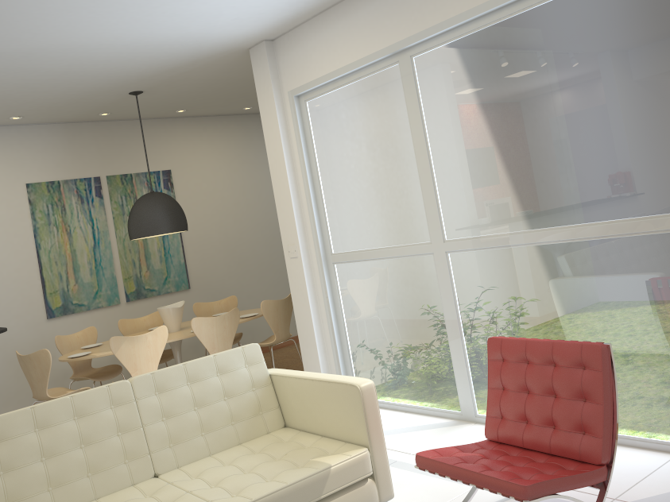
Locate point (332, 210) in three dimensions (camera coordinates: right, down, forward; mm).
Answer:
(-20, -343, 5857)

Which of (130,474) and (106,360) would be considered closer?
(130,474)

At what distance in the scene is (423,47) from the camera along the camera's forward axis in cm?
476

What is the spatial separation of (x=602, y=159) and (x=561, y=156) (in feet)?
0.86

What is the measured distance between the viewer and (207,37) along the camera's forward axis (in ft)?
18.4

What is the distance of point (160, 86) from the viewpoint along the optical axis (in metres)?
7.05

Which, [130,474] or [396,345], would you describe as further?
[396,345]

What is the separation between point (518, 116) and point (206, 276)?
554 cm

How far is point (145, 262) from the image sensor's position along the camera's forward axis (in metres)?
8.43

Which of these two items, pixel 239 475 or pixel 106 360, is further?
pixel 106 360

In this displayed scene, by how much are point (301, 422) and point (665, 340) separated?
200 cm

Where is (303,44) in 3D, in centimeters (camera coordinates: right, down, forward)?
(-26, -170, 570)

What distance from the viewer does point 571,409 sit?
10.5 feet

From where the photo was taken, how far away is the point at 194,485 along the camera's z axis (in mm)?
3342

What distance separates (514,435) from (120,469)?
6.21ft

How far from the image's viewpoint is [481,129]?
14.8 ft

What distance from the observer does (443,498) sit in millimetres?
3824

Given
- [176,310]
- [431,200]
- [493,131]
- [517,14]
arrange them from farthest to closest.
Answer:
[176,310]
[431,200]
[493,131]
[517,14]

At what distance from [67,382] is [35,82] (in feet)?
11.2

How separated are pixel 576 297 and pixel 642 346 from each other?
450 millimetres

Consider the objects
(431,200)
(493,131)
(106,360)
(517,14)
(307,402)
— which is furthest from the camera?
(106,360)

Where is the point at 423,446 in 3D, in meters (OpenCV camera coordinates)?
(0.57, 1.26, 4.68)

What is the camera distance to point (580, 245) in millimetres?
4108
